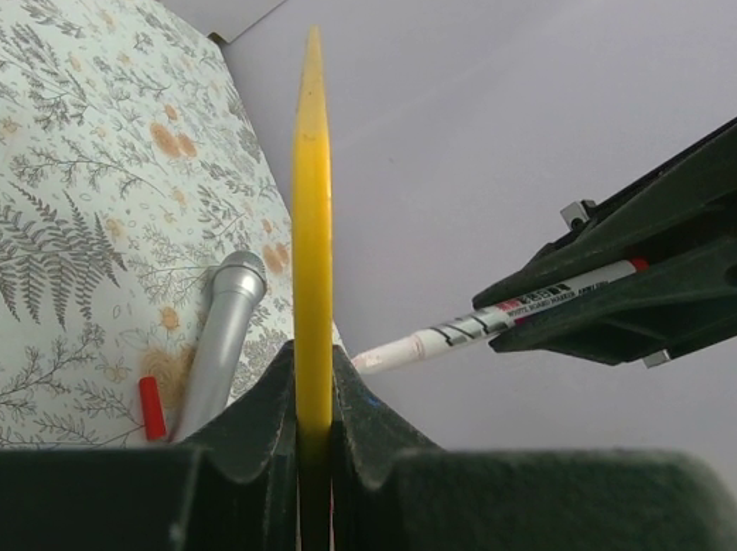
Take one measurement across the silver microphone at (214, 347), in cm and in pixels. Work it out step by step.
Actual size ≈ 3.3 cm
Endpoints: (198, 343), (239, 353)
Size in the image = sqrt((239 - 198)^2 + (353 - 343)^2) = 42 px
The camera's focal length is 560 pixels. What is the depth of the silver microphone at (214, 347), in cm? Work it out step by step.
Distance from the camera = focal length * actual size / size in the image = 560 * 3.3 / 42 = 44.0 cm
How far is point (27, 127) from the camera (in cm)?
38.4
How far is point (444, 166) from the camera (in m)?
0.736
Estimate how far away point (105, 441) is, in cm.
32.6
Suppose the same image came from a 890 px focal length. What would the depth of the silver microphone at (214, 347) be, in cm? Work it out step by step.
Distance from the camera = focal length * actual size / size in the image = 890 * 3.3 / 42 = 69.9 cm
